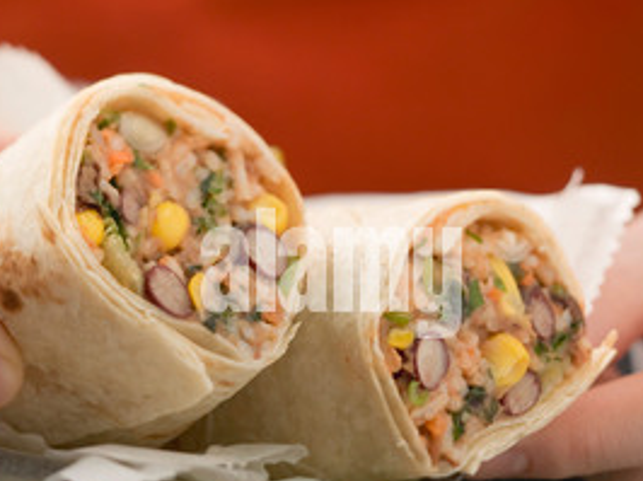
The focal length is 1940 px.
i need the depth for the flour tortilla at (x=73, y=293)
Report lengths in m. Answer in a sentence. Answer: The flour tortilla at (x=73, y=293) has a depth from the camera of 0.391 m.
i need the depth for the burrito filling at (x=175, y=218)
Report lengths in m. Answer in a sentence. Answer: The burrito filling at (x=175, y=218) has a depth from the camera of 0.414 m.
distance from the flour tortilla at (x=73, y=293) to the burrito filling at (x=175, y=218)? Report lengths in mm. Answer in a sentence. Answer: The Euclidean distance from the flour tortilla at (x=73, y=293) to the burrito filling at (x=175, y=218) measures 34 mm.
